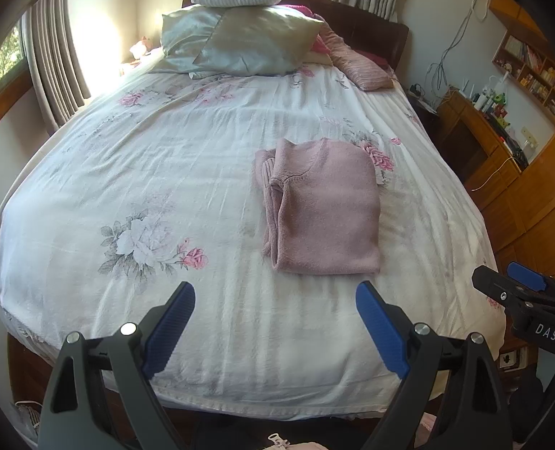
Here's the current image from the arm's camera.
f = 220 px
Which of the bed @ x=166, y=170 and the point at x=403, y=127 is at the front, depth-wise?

bed @ x=166, y=170

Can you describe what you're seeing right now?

I see a folded towel-like cloth on a neatly made bed with pillows at the far end, wooden furniture to the right, and black gripper fingers with blue pads in front.

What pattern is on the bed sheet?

Printed flowers and leaves

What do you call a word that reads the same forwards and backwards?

A word that reads the same in both directions is called a palindrome.

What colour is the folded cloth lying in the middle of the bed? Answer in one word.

Pink

